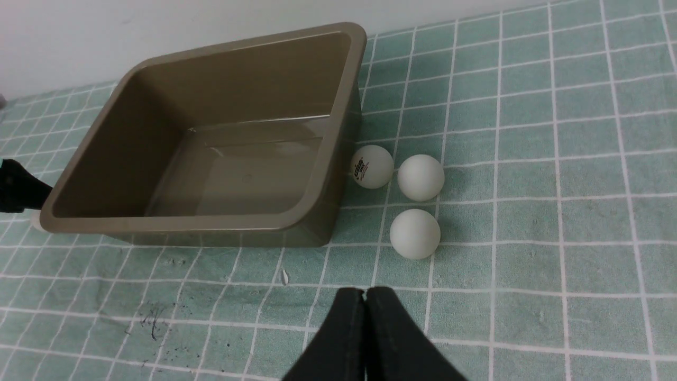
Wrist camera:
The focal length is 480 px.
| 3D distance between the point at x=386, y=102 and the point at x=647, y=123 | 24.3 cm |
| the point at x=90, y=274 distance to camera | 54.1 cm |
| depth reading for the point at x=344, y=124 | 39.8 cm |
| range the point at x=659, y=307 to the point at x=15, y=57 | 89.4 cm |
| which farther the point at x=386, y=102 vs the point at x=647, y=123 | the point at x=386, y=102 |
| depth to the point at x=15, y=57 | 75.0 cm |
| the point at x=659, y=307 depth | 31.7 cm |
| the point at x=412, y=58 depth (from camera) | 54.7 cm |
